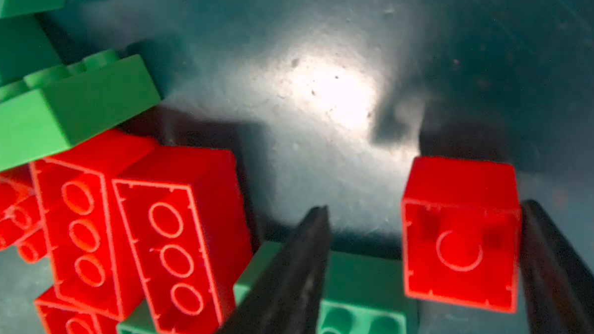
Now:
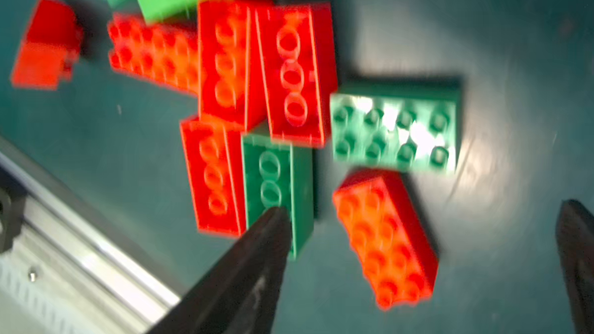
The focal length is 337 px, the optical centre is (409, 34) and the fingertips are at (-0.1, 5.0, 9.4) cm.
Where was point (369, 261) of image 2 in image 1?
out of view
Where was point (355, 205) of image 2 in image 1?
out of view
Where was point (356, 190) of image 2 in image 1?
out of view
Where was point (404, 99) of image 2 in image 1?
[334, 302]
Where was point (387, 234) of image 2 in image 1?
out of view
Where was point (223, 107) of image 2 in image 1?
[91, 286]
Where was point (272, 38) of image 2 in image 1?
[142, 216]
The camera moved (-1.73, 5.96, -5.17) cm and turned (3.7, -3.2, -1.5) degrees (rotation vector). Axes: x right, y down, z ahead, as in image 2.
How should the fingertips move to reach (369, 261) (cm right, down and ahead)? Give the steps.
Same point in image 1: out of view, so can't triangulate
Estimated depth ≈ 17.4 cm
Right of the camera ≈ -2.1 cm
Down from the camera ≈ 11.0 cm
Offset = (right, down, depth) - fingertips = (-2.1, 11.0, 17.4) - (-0.1, 5.0, 9.4) = (-2.0, 6.0, 8.0) cm
Would the fingertips close on that exact spot? no
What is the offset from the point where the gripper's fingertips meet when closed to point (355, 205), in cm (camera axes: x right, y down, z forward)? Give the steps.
Same point in image 1: out of view, so can't triangulate
Estimated depth ≈ 17.2 cm
Right of the camera ≈ -2.8 cm
Down from the camera ≈ 8.2 cm
Offset = (right, down, depth) - fingertips = (-2.8, 8.2, 17.2) - (-0.1, 5.0, 9.4) = (-2.7, 3.2, 7.8) cm
Would the fingertips close on that exact spot? no
